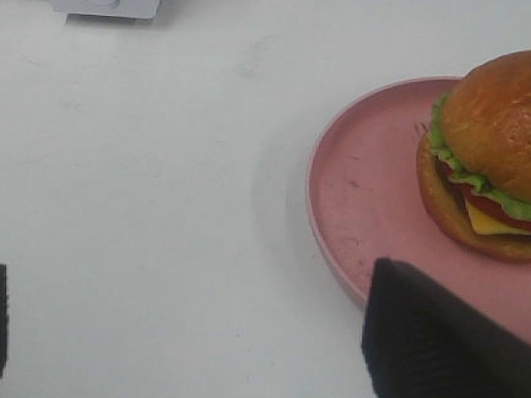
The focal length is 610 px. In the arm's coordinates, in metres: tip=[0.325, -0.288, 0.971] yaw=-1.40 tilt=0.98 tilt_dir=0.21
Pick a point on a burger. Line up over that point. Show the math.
Burger: at (505, 156)
Where the gripper would land: below the picture
Gap right in the picture ≈ 0.158 m
Gap up in the picture ≈ 0.133 m
Picture right, in the arm's axes = (cos(yaw), sin(yaw)) = (cos(-1.40), sin(-1.40)) = (0.170, -0.985)
Picture up, in the arm's axes = (-sin(yaw), cos(yaw)) = (0.985, 0.170)
Move = gap right × picture right + gap up × picture up = 0.158 × (0.170, -0.985) + 0.133 × (0.985, 0.170) = (0.158, -0.133) m
Goal = tip + move = (0.325, -0.288) + (0.158, -0.133) = (0.483, -0.421) m
Length of the move = √(0.158² + (-0.133)²) = 0.207 m
Lined up before moving (within 0.02 m)? 0.207 ≥ 0.02, so no
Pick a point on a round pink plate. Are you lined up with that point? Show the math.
Round pink plate: at (370, 184)
Where the gripper would land: below the picture
Gap right in the picture ≈ 0.116 m
Gap up in the picture ≈ 0.173 m
Picture right, in the arm's axes = (cos(yaw), sin(yaw)) = (cos(-1.40), sin(-1.40)) = (0.170, -0.985)
Picture up, in the arm's axes = (-sin(yaw), cos(yaw)) = (0.985, 0.170)
Move = gap right × picture right + gap up × picture up = 0.116 × (0.170, -0.985) + 0.173 × (0.985, 0.170) = (0.190, -0.085) m
Goal = tip + move = (0.325, -0.288) + (0.190, -0.085) = (0.515, -0.373) m
Length of the move = √(0.190² + (-0.085)²) = 0.208 m
Lined up (within 0.02 m)? 0.208 ≥ 0.02, so no
